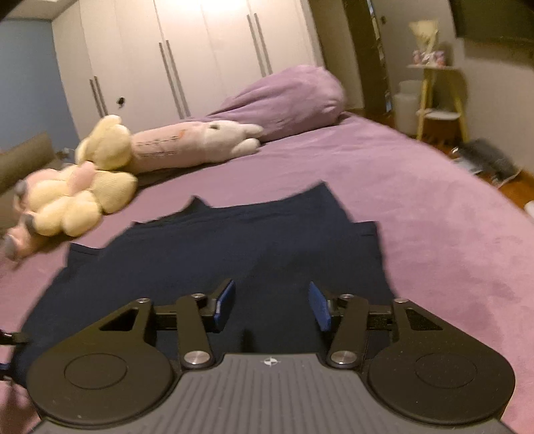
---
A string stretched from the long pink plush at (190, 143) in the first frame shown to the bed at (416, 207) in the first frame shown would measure 66.1 cm.
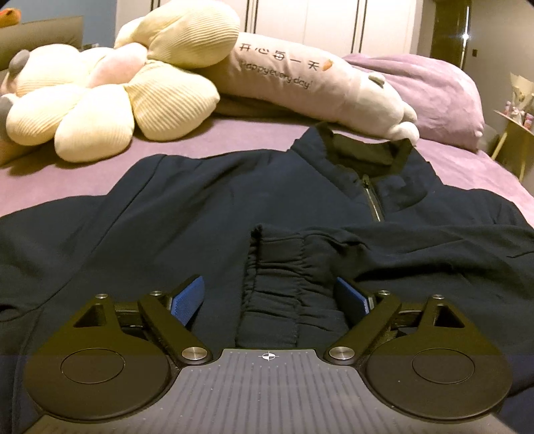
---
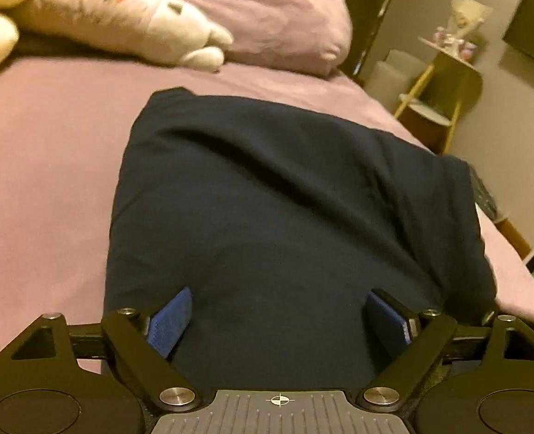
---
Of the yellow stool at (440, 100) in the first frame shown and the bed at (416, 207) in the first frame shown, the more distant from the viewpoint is the yellow stool.
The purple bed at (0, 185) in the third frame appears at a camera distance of 26.6 cm.
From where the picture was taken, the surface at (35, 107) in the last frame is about 39.2 cm away.
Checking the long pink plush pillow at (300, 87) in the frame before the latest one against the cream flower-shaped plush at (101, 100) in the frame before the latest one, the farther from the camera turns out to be the long pink plush pillow.
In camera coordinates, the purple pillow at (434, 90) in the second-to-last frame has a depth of 49.7 cm.
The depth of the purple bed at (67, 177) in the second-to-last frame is 26.4 cm.
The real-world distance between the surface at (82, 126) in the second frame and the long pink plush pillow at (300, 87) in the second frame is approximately 38.7 cm.
